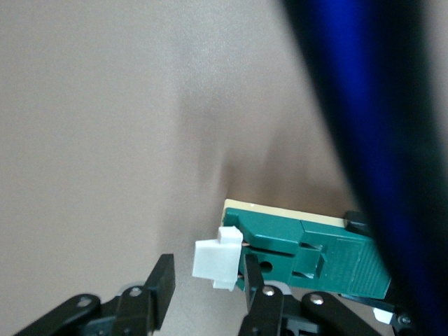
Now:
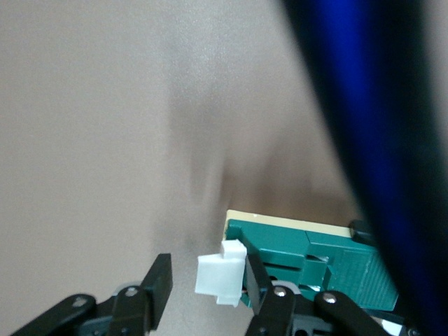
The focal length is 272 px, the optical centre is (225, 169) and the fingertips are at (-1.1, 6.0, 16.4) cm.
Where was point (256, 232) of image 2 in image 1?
[253, 219]
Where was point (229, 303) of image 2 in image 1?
[225, 287]
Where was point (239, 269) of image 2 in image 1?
[235, 253]
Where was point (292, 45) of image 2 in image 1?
[290, 40]
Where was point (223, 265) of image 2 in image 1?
[220, 250]
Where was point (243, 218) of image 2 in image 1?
[241, 207]
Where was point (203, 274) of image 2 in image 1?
[200, 258]
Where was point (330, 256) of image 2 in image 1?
[323, 244]
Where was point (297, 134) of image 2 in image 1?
[294, 125]
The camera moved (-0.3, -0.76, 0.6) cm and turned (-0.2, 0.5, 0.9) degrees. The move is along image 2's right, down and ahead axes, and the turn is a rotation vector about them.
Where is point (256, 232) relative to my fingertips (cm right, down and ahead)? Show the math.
In image 1: (253, 219)
Lens distortion: small
Corrected for the turn = (253, 219) rotated by (0.2, -0.5, -0.9) degrees = (251, 218)
Parallax in y = 218 - 232 = -14 px
Pixels from centre = 218 - 169 = 49 px
Depth = (focal length * move down - pixels from centre * move ahead) / parallax = (272 * (-0.76) - 49 * 0.6) / (-14) = (-206.72 - 29.4) / (-14) = -236.12 / (-14) = 16.9 cm
Right of the camera = (x - centre x) * depth / focal length = (256 - 225) * 16.9 / 272 = 1.9 cm
Down from the camera = (y - centre y) * depth / focal length = (232 - 169) * 16.9 / 272 = 3.9 cm
Offset = (right, down, depth) - fingertips = (1.9, 3.9, 16.9) - (-1.1, 6.0, 16.4) = (3.0, -2.1, 0.5) cm
Between the fingers? no
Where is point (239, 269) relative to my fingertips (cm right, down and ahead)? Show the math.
In image 1: (235, 253)
Lens distortion: small
Corrected for the turn = (235, 253) rotated by (0.2, -0.5, -0.9) degrees = (234, 252)
Parallax in y = 252 - 269 = -17 px
Pixels from centre = 252 - 169 = 83 px
Depth = (focal length * move down - pixels from centre * move ahead) / parallax = (272 * (-0.76) - 83 * 0.6) / (-17) = (-206.72 - 49.8) / (-17) = -256.52 / (-17) = 15.1 cm
Right of the camera = (x - centre x) * depth / focal length = (239 - 225) * 15.1 / 272 = 0.8 cm
Down from the camera = (y - centre y) * depth / focal length = (269 - 169) * 15.1 / 272 = 5.6 cm
Offset = (right, down, depth) - fingertips = (0.8, 5.6, 15.1) - (-1.1, 6.0, 16.4) = (1.9, -0.4, -1.3) cm
Between the fingers? yes
